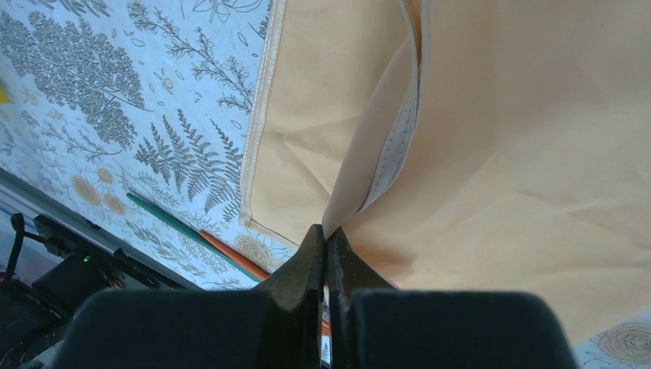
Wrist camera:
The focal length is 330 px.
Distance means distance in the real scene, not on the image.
Report the point-to-point distance between the spot at pixel (x=627, y=269) and the spot at pixel (x=408, y=185).
Answer: 12.4 cm
So how far away from us is the spot at pixel (x=629, y=330) in this picture?
Answer: 19.8 cm
how far away is the spot at pixel (x=545, y=215) from the camera in this shot
Answer: 17.9 cm
